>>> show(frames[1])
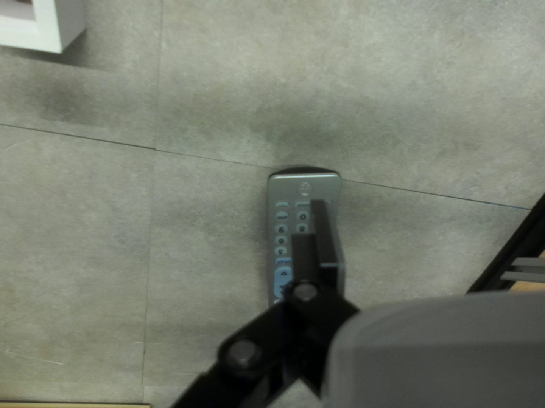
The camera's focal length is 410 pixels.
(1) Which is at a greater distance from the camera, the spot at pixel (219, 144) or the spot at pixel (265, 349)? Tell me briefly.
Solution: The spot at pixel (219, 144) is farther.
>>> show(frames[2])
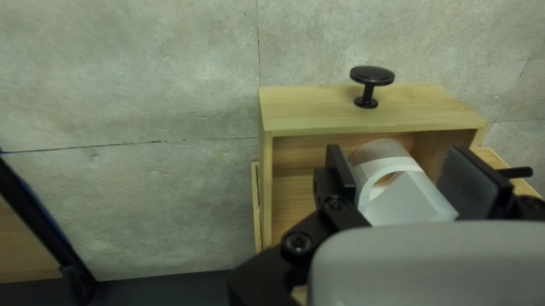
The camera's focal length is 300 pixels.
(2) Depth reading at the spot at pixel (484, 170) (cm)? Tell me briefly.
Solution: Looks like 12.7 cm.
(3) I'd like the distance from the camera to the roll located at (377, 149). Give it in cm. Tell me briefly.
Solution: 27.4 cm, roughly.
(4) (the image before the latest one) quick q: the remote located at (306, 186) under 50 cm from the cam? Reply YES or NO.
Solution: YES
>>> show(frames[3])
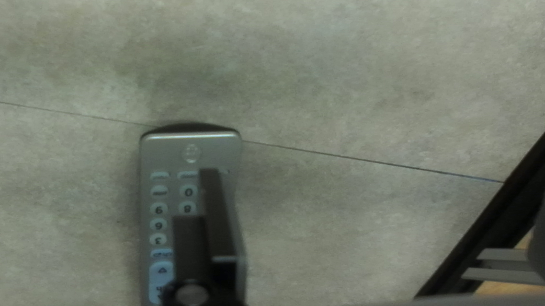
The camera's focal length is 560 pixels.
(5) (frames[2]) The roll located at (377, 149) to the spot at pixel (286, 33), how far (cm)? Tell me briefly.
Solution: I get 14.4 cm.
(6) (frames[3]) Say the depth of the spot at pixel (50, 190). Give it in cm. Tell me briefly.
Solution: 29.1 cm or so.
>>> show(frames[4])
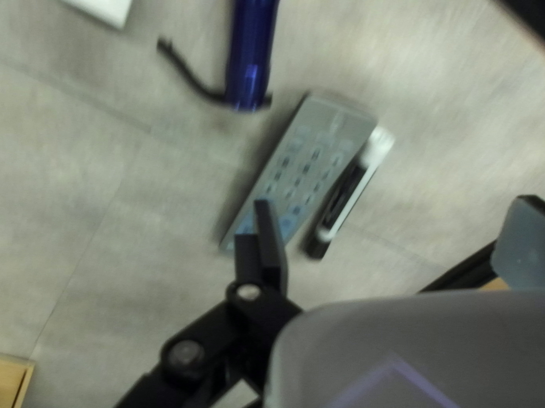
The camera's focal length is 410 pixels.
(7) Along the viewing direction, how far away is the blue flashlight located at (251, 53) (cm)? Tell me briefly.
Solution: 21.9 cm.
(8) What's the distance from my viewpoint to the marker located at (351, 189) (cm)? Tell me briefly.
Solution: It's 29.2 cm away.
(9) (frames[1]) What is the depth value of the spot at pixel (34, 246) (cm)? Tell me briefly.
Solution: Depth: 32.5 cm.
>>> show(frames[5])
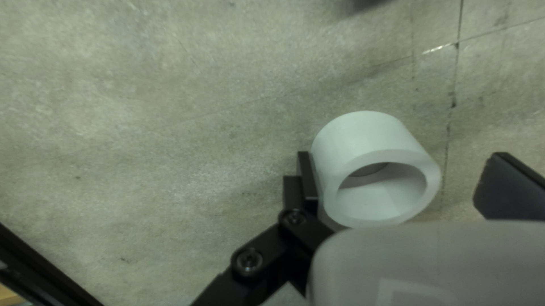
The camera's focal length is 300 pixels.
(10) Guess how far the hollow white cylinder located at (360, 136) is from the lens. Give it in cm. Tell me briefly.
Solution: Roughly 16.4 cm from the viewpoint.
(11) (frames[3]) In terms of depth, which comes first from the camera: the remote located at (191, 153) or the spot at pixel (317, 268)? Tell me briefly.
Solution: Looks like the remote located at (191, 153).
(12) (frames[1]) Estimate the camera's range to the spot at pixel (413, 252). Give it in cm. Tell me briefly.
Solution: Looks like 35.0 cm.
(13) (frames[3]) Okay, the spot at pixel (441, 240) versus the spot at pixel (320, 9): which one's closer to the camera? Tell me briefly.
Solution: The spot at pixel (320, 9) is closer.
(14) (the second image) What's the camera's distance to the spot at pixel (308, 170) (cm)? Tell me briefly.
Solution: About 30.0 cm from the camera.
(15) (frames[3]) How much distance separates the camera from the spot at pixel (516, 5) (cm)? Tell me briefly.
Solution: 28.8 cm.
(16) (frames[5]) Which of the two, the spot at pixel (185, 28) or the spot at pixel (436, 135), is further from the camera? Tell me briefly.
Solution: The spot at pixel (436, 135) is further away.
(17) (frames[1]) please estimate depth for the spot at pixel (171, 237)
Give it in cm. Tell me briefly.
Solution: Depth: 32.5 cm.
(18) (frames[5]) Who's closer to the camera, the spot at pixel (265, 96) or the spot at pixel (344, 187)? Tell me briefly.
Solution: The spot at pixel (265, 96), I think.
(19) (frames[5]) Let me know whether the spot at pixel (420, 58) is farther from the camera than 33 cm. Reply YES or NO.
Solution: NO
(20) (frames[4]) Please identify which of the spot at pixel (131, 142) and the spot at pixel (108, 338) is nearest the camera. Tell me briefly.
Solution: The spot at pixel (131, 142), it seems.
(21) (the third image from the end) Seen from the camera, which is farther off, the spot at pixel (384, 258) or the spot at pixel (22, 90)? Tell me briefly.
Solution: The spot at pixel (384, 258) sits farther back.
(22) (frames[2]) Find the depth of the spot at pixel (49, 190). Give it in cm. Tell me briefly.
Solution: It's 40.1 cm away.
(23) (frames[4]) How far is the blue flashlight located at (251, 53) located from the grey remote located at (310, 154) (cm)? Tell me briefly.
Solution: About 7.8 cm apart.
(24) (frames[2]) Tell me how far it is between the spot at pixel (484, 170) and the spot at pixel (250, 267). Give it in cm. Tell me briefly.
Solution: Roughly 10.4 cm in a straight line.
